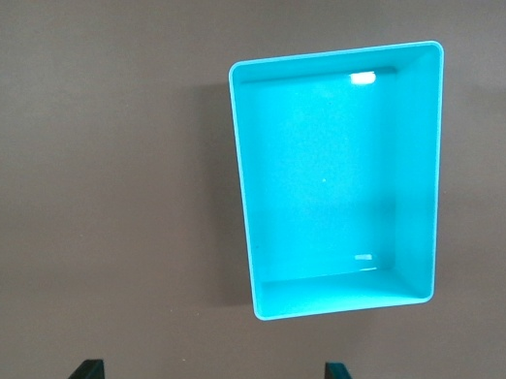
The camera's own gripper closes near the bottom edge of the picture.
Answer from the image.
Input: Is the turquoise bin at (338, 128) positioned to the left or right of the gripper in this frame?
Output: right
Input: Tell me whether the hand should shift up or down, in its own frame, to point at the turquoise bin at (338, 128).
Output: up
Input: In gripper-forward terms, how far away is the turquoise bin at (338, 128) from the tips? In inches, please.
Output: about 15.2in
